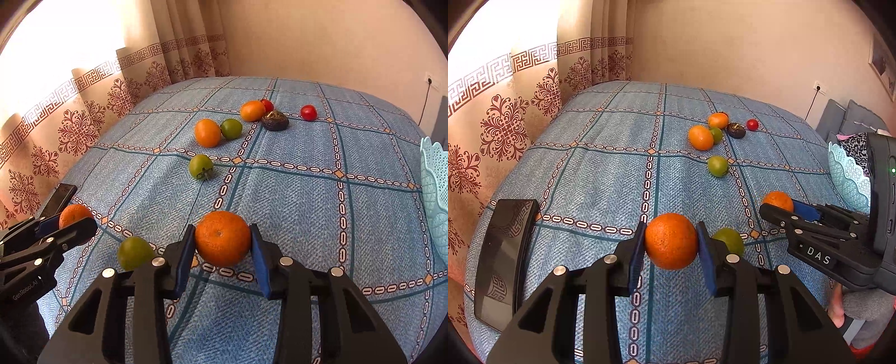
**Question:** Need depth of the red tomato at 308,112 from the camera. Report lengths in cm. Round it.
**Answer:** 24 centimeters

**Question:** Please report the distance between the lens and the lone green tomato at 200,167. Report lengths in cm. Round it.
**Answer:** 18 centimeters

**Question:** What distance is the orange fruit at 207,133 from the camera at, in cm? Round it.
**Answer:** 22 centimeters

**Question:** Do you think the dark wrinkled fruit at 276,120 or point 255,247 is closer to the camera?
**Answer:** point 255,247

